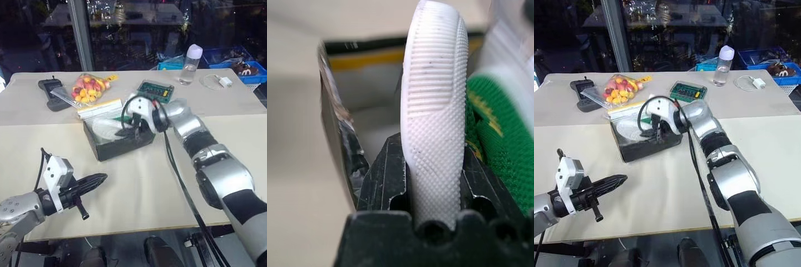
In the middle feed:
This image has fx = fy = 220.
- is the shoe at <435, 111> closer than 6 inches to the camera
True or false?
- true
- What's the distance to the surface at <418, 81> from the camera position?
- 2.7 inches
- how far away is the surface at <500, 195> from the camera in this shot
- 2.4 inches
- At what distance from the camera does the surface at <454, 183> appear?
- 2.6 inches
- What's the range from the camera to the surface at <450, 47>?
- 2.9 inches
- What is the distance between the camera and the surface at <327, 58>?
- 5.1 inches
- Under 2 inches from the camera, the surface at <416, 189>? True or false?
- false
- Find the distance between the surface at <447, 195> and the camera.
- 2.5 inches
